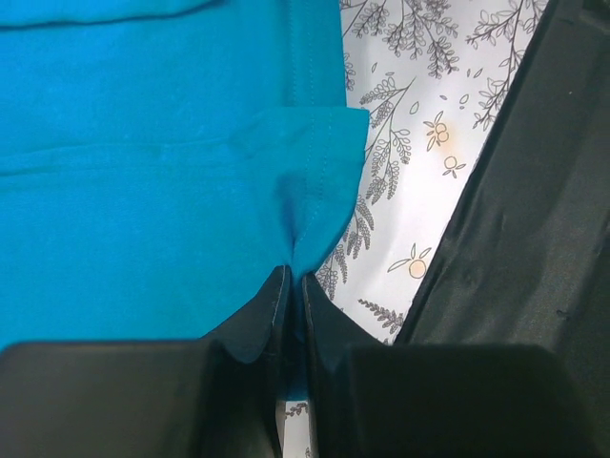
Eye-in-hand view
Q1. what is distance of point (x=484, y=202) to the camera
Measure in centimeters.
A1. 17.5

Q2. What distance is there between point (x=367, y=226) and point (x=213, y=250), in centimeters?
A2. 7.3

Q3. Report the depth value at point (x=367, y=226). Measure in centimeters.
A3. 17.5

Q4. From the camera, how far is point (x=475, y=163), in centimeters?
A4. 17.5

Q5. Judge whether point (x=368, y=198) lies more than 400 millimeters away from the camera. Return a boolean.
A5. False

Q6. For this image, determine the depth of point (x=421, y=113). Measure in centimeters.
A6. 17.5

